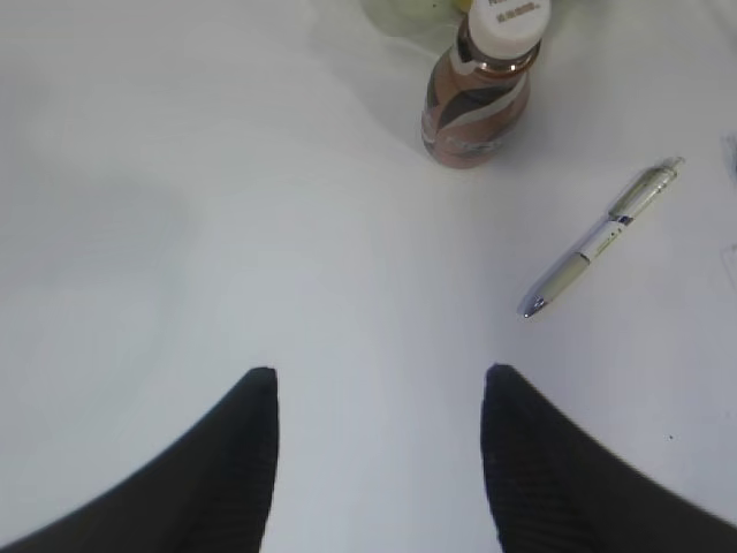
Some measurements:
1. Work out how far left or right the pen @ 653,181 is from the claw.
18.4 centimeters to the right
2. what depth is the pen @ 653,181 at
~37.8 centimeters
